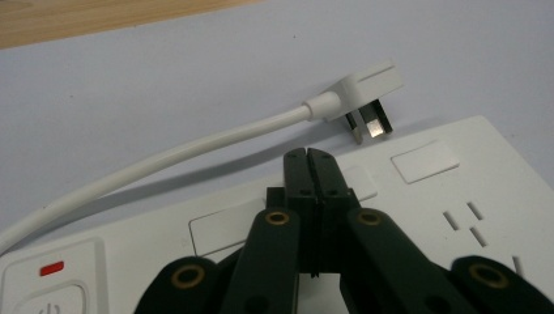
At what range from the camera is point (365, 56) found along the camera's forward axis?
0.653 feet

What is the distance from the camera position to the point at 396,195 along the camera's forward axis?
0.116m

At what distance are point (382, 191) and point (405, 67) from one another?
120 mm

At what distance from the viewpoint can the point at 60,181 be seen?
135 millimetres

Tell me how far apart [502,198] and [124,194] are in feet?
0.553

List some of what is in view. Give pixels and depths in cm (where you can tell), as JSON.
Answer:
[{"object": "power switch", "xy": [56, 293], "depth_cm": 8.7}, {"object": "white cord", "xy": [162, 157]}]

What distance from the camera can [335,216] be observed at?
0.255ft

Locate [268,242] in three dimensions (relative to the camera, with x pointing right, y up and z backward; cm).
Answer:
(-0.2, -1.9, -6.3)

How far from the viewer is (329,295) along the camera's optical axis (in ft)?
0.268

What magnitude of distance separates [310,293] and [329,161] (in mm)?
42

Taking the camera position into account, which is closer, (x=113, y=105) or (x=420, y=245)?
(x=420, y=245)

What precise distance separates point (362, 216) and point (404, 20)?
213mm

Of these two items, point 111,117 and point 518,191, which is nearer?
point 518,191

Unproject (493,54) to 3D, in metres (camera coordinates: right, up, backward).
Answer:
(0.163, 0.078, -0.212)

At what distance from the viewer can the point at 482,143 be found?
0.134 meters

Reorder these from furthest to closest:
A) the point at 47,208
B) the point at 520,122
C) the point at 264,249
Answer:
the point at 520,122, the point at 47,208, the point at 264,249

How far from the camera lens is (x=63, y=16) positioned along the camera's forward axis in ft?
0.750

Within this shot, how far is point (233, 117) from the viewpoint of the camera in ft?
0.534
